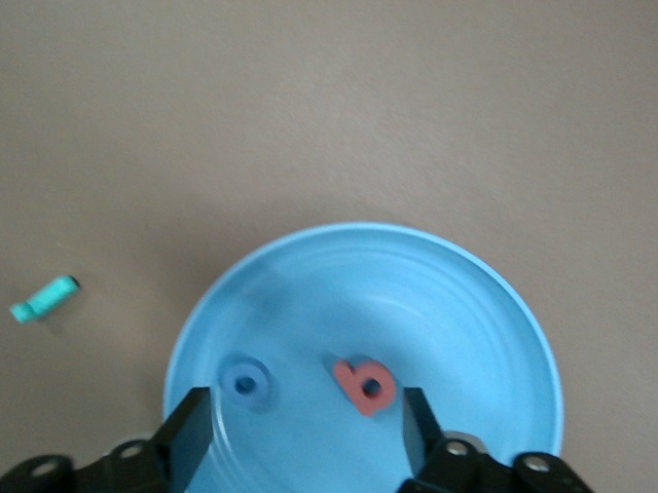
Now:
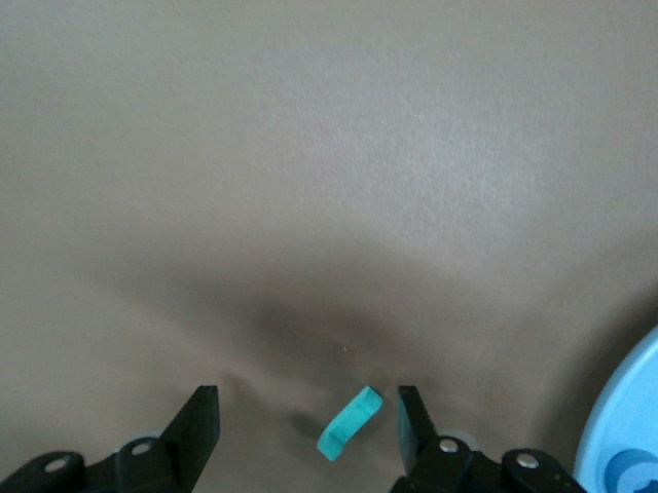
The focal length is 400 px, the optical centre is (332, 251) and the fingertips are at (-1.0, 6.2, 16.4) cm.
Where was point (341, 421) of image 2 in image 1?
[38, 297]
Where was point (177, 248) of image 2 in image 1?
out of view
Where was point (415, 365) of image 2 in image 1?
[114, 265]
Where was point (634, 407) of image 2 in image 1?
[239, 318]
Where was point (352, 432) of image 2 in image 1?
[44, 306]
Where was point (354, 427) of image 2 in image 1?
[46, 302]
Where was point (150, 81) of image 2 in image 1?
out of view
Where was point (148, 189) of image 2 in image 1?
out of view
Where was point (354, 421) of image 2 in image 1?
[47, 297]
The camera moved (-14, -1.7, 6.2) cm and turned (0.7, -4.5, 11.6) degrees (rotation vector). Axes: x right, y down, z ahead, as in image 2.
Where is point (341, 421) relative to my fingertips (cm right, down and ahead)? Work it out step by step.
In image 1: (38, 297)
Lens distortion: small
Corrected for the turn = (38, 297) rotated by (-0.7, 4.5, -11.6) degrees = (98, 352)
Disparity in x = 98 - 341 = -243 px
Pixels from centre = 98 - 332 = -234 px
Depth = (focal length * move right - pixels from centre * move ahead) / disparity = (400 * (-14) - (-234) * 6.2) / (-243) = (-5600 - (-1450.8)) / (-243) = -4149.2 / (-243) = 17.1 cm
Right of the camera = (x - centre x) * depth / focal length = (341 - 332) * 17.1 / 400 = 0.4 cm
Down from the camera = (y - centre y) * depth / focal length = (421 - 251) * 17.1 / 400 = 7.3 cm
Offset = (right, down, depth) - fingertips = (0.4, 7.3, 17.1) - (-1.0, 6.2, 16.4) = (1.4, 1.1, 0.7) cm
Between the fingers? maybe
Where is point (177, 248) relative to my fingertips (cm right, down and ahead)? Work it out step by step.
In image 1: out of view, so can't triangulate
Estimated depth ≈ 17.3 cm
Right of the camera = (x - centre x) * depth / focal length = (177 - 332) * 17.3 / 400 = -6.7 cm
Down from the camera = (y - centre y) * depth / focal length = (248 - 251) * 17.3 / 400 = -0.1 cm
Offset = (right, down, depth) - fingertips = (-6.7, -0.1, 17.3) - (-1.0, 6.2, 16.4) = (-5.7, -6.3, 0.9) cm
Between the fingers? no
